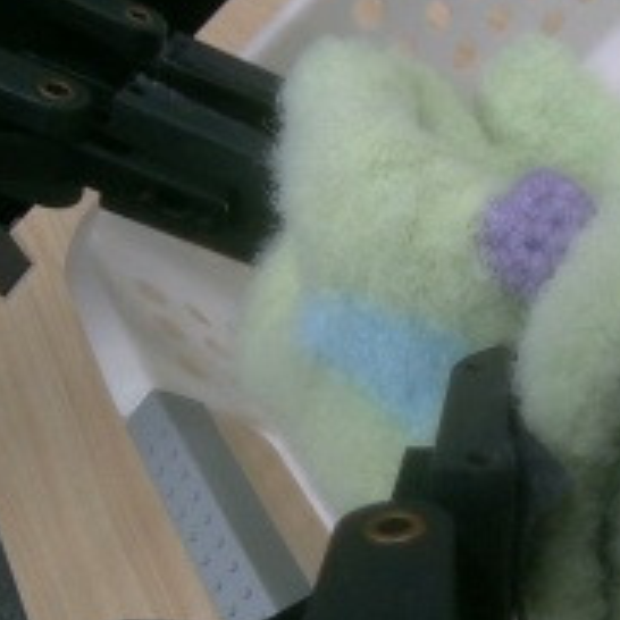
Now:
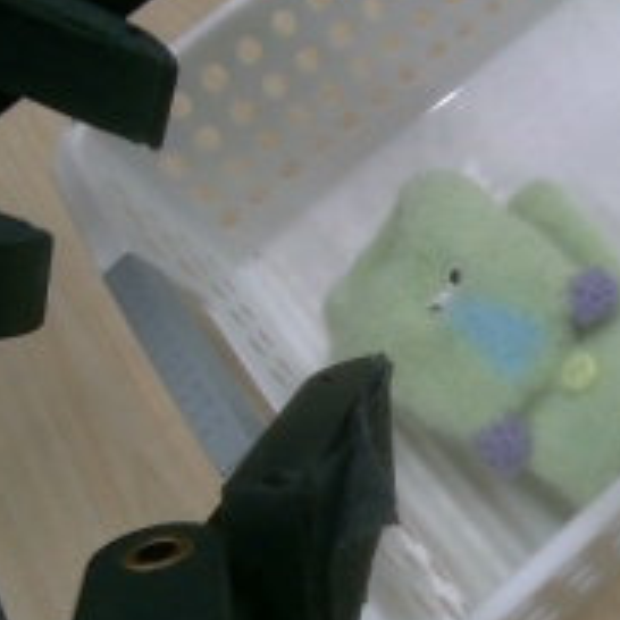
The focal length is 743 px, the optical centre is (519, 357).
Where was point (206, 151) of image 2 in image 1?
hidden
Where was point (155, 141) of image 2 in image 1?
moved
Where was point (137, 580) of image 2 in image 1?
on the gripper
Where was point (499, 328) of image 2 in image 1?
out of view
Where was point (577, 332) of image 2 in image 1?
out of view
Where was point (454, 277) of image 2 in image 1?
hidden
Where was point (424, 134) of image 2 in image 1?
hidden
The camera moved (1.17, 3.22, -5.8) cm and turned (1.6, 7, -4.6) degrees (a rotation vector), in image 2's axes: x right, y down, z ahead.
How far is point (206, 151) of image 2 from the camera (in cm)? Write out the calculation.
In image 1: hidden, so can't triangulate
Depth ≈ 26.1 cm
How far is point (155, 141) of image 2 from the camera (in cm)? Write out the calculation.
In image 1: it moved, so can't triangulate
Depth ≈ 17.0 cm
